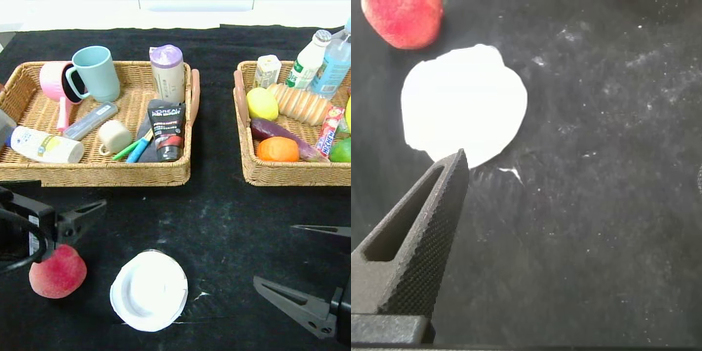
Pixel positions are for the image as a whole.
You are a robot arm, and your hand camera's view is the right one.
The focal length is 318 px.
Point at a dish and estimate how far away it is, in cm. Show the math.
Position in the image: (464, 105)
Edges: (403, 131), (523, 85)
Size in the image = sqrt((523 - 403)**2 + (131 - 85)**2) = 129 px
Real size ~ 10.8 cm
Distance from the camera = focal length * real size / size in the image = 318 * 10.8 / 129 = 26.6 cm
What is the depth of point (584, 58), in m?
0.268
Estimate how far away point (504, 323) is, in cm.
21.6
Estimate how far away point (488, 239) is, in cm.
24.0
